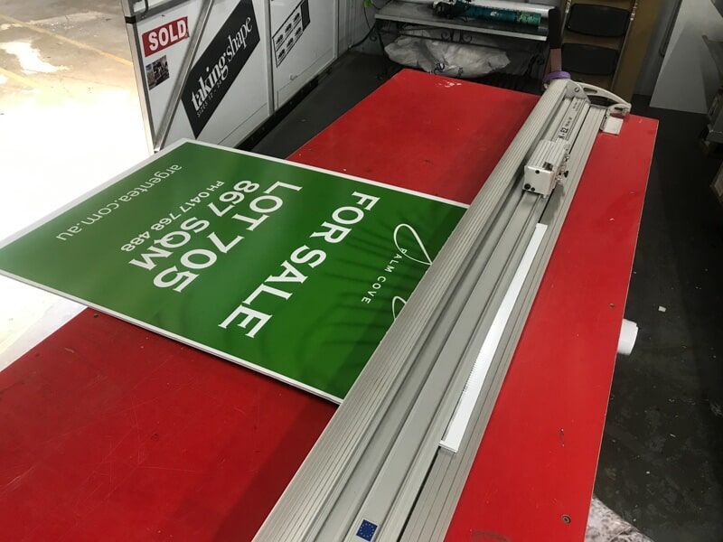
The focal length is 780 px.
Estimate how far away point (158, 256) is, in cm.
198.1
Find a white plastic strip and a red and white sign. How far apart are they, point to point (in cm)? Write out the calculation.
White plastic strip: at (490, 347), depth ≈ 178.6 cm
Red and white sign: at (164, 36), depth ≈ 302.3 cm
Difference across the image ≈ 150.9 cm
Depth difference = 302.3 − 178.6 = 123.7 cm
Total distance = √(difference across the image² + depth difference²) = √(150.9² + 123.7²) = 195.1 cm
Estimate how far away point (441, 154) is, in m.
2.426
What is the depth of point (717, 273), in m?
3.223
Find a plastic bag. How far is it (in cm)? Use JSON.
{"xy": [446, 56], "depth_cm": 461.4}
